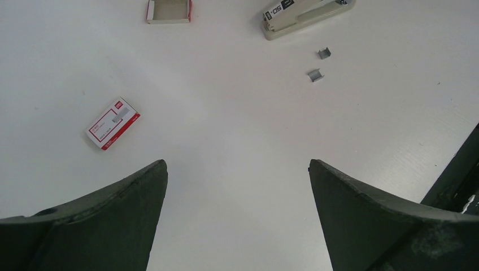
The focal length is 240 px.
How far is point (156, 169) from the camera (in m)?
0.13
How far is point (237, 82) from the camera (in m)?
0.35
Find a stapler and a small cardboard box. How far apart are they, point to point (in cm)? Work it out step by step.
Stapler: pixel (293, 14), depth ~ 34.1 cm
Small cardboard box: pixel (120, 115), depth ~ 33.5 cm
Gap across the image ~ 27.9 cm
Depth gap = 34.1 - 33.5 = 0.6 cm
Distance = sqrt(gap across the image**2 + depth gap**2) = sqrt(27.9**2 + 0.6**2) = 27.9 cm
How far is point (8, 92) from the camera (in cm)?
36.6
